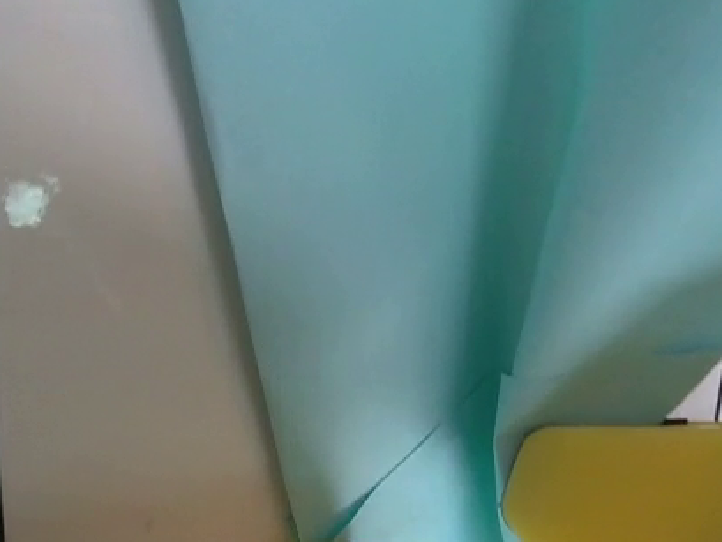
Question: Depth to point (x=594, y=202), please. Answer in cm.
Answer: 11 centimeters.

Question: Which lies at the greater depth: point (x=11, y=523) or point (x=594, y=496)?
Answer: Point (x=594, y=496).

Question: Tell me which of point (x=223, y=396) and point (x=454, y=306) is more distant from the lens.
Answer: Point (x=454, y=306).

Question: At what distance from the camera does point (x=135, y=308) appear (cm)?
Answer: 7 centimeters.

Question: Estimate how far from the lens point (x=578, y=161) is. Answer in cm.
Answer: 11 centimeters.

